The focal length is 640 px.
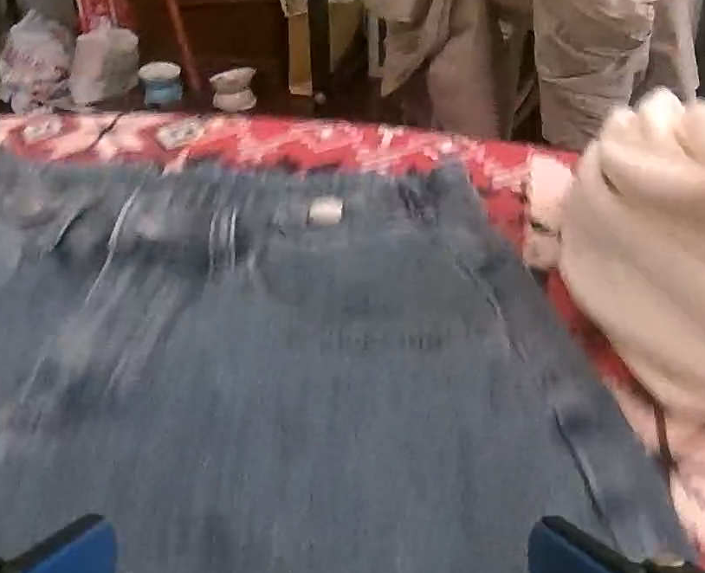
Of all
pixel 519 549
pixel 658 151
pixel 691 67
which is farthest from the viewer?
pixel 691 67

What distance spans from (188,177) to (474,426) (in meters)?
0.231

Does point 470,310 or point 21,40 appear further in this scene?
point 21,40

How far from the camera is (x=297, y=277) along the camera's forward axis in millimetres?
286

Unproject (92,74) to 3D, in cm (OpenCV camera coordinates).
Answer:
(-77.5, -66.3, 177.3)

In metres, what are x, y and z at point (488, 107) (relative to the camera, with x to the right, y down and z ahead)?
(0.247, -0.327, 1.120)

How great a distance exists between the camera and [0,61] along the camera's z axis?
1828mm

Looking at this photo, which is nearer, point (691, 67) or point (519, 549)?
point (519, 549)

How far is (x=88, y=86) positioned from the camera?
1.790m

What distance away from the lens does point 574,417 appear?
0.728ft

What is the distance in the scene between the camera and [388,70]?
46.49 inches

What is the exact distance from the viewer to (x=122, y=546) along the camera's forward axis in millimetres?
183

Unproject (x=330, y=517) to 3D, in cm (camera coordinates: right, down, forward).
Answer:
(-0.7, 7.2, 19.3)

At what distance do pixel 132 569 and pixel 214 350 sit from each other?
0.321 ft

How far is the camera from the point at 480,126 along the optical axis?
1141 mm

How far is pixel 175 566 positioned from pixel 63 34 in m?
2.221

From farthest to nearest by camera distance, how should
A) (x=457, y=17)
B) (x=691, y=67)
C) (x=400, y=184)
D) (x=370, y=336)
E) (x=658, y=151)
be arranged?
(x=457, y=17) → (x=691, y=67) → (x=400, y=184) → (x=370, y=336) → (x=658, y=151)

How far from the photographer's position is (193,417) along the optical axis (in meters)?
0.225

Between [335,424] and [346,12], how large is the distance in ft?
5.194

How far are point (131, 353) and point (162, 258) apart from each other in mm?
61

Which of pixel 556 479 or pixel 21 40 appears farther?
pixel 21 40

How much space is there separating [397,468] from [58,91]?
6.659 feet

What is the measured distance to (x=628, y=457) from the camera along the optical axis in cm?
20.7
